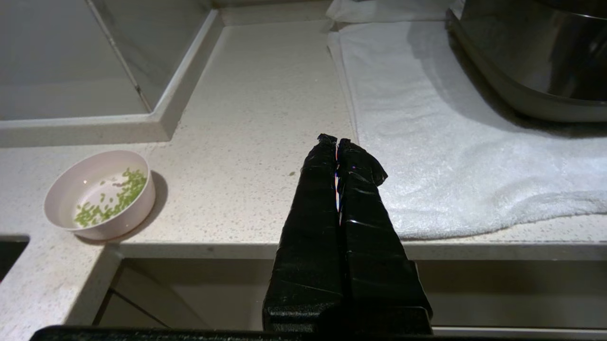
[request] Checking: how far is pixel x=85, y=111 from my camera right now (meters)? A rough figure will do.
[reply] roughly 0.45 meters
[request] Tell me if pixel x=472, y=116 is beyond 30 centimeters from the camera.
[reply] yes
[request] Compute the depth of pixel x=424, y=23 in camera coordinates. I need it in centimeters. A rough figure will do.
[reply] roughly 66 centimeters
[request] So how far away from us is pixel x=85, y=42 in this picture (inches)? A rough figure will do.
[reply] roughly 15 inches
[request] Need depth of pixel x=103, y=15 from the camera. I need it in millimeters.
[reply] roughly 355 millimeters
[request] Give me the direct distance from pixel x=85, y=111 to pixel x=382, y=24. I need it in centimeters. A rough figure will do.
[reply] roughly 58 centimeters
